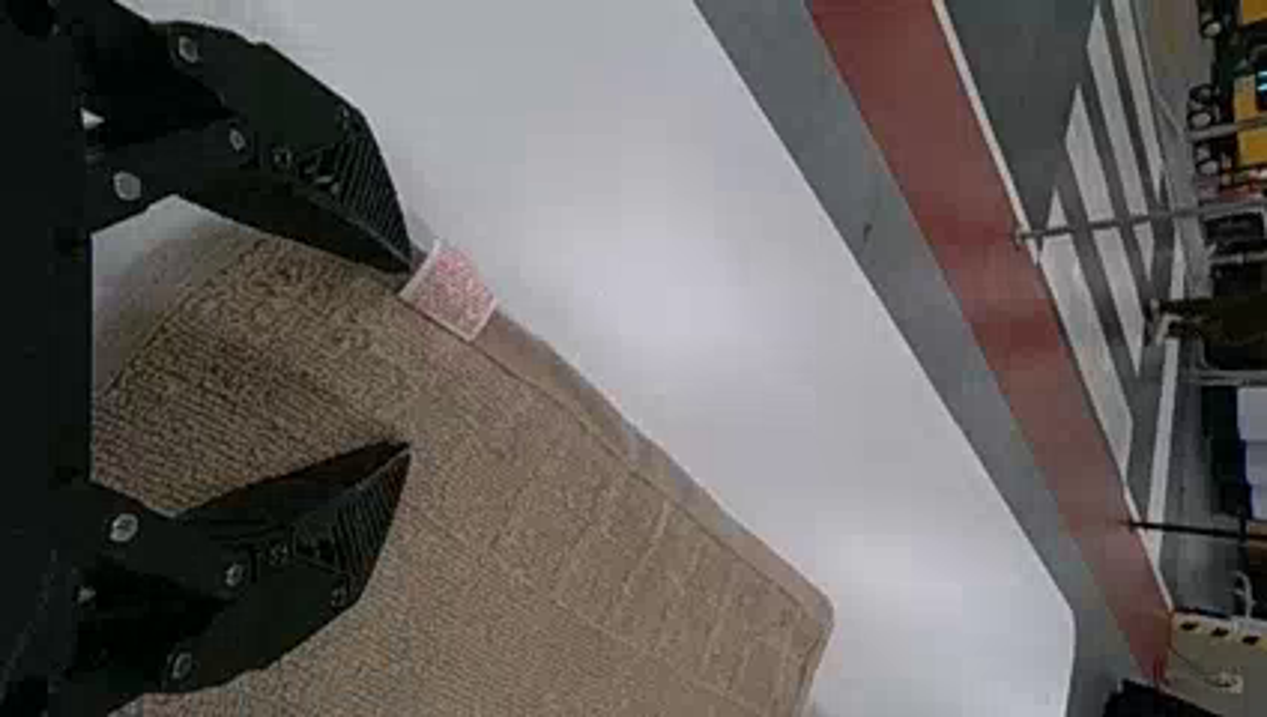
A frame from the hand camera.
how wide the small tag is in cm? -> 2.6
